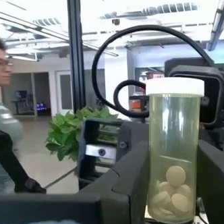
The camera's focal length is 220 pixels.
What's the camera depth reading for the spot at pixel (98, 13)?
a) 7.14 m b) 4.10 m c) 2.35 m d) 1.35 m
b) 4.10 m
The yellow-green medicine bottle at (173, 157) is how far from the camera?
a) 0.01 m b) 0.02 m c) 0.04 m d) 0.09 m
d) 0.09 m
Estimate the distance from the camera to the spot at pixel (116, 52).
a) 3.39 m b) 5.14 m
b) 5.14 m
What distance separates the spot at pixel (195, 156) from the yellow-green medicine bottle at (173, 157)?
0.01 m
Which one is more distant from the lens: the spot at pixel (214, 40) or the spot at pixel (51, 51)?
a) the spot at pixel (51, 51) b) the spot at pixel (214, 40)
a) the spot at pixel (51, 51)
How much farther than the spot at pixel (195, 156) is the spot at pixel (187, 28) from the camera?
a) 4.01 m b) 2.00 m
a) 4.01 m
How far is the spot at pixel (36, 61) from where the picture was taken?
a) 5.32 m b) 8.78 m
a) 5.32 m
